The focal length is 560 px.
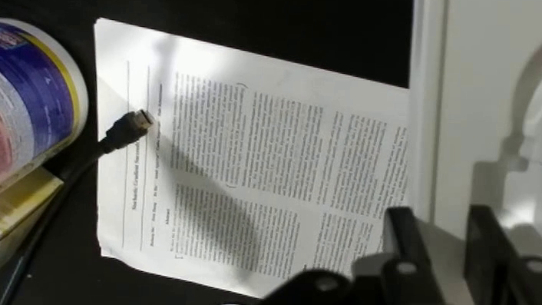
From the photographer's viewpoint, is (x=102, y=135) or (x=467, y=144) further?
(x=102, y=135)

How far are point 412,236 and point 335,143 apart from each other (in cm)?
28.9

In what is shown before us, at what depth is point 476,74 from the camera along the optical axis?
0.157 meters

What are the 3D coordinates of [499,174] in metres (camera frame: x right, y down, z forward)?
(0.069, 0.007, 0.163)

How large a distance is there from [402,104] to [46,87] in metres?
0.250

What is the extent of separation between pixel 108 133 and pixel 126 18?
3.59 inches

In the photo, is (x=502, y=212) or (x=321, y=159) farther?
(x=321, y=159)

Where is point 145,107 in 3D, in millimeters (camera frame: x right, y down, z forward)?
(-96, -34, 458)

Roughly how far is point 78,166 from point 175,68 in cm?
12.6

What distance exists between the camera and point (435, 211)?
16.7cm

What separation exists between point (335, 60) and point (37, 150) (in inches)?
8.47

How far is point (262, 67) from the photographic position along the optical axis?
0.419 meters

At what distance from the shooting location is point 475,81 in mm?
158

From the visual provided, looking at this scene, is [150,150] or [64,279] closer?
[150,150]

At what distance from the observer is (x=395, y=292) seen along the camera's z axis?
0.374 feet

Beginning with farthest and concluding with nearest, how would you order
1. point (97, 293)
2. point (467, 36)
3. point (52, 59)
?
point (97, 293) > point (52, 59) > point (467, 36)

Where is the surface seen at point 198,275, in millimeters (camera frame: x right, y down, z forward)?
(-65, 111, 514)

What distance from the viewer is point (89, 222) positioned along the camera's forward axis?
51.8cm

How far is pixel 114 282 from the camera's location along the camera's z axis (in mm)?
541

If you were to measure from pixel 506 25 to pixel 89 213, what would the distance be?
1.420 feet

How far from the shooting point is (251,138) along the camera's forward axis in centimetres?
44.5

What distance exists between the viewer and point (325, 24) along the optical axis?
1.308ft

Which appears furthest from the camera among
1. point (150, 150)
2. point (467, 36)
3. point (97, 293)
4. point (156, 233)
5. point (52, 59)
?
point (97, 293)
